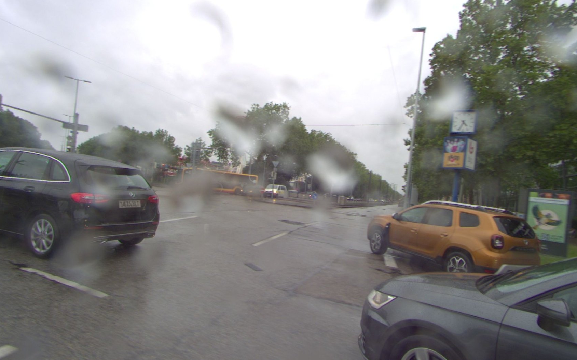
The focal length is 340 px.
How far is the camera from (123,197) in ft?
16.9

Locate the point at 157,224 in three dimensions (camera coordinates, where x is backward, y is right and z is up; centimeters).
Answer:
(-560, -217, -72)

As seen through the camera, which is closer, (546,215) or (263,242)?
(263,242)

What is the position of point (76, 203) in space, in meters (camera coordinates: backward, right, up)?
(-4.70, -2.94, -0.31)

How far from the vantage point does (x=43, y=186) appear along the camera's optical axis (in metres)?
4.94

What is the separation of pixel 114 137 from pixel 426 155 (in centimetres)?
5816

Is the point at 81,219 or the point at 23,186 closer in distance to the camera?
the point at 81,219

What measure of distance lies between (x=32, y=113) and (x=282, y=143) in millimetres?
36486

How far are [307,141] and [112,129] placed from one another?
127 ft

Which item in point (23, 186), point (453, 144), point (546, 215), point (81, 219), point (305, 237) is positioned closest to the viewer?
point (81, 219)

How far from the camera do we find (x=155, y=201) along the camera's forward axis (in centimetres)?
539

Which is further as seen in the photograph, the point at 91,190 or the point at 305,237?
the point at 305,237

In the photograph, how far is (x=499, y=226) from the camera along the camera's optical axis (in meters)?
6.43

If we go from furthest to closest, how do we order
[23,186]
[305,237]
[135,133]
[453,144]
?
[135,133], [453,144], [305,237], [23,186]

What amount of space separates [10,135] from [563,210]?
94.8 m

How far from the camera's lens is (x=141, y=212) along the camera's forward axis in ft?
17.6

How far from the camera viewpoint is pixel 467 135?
46.4 feet

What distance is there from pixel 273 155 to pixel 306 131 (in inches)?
337

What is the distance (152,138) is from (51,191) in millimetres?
62630

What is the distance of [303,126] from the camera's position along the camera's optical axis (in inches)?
2492

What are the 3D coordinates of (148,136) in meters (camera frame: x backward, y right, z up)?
(-58.30, -24.00, 7.18)

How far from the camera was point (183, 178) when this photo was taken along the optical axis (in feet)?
152

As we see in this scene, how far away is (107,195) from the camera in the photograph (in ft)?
16.1
